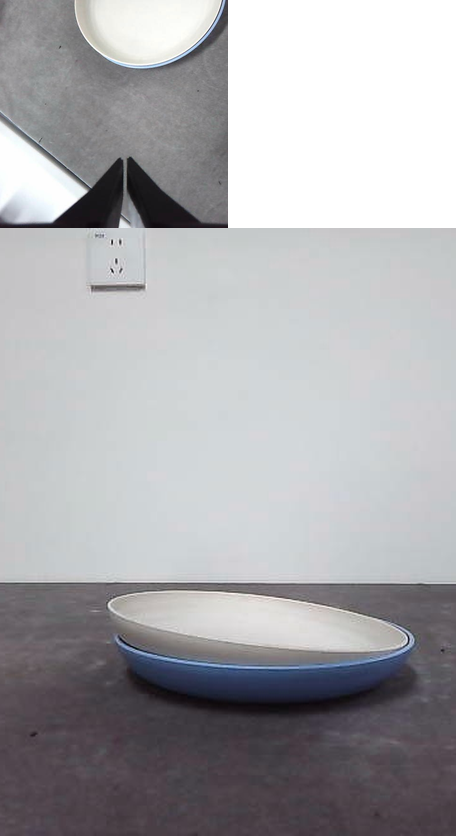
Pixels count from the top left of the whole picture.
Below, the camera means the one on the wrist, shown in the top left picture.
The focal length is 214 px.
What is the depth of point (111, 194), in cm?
8.2
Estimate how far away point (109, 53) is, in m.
0.316
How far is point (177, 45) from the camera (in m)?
0.294
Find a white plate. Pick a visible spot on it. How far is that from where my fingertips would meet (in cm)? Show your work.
Where the fingertips would meet: at (125, 164), depth ≈ 12.3 cm
White plate: at (148, 26), depth ≈ 32.0 cm
Ahead = object depth - fingertip depth = 32.0 - 12.3 = 19.7 cm
Right of the fingertips ≈ 3.6 cm
Down from the fingertips ≈ -15.9 cm
Straight-line distance = sqrt(ahead^2 + right^2 + down^2) = sqrt(19.7^2 + 3.6^2 + (-15.9)^2) = 25.6 cm
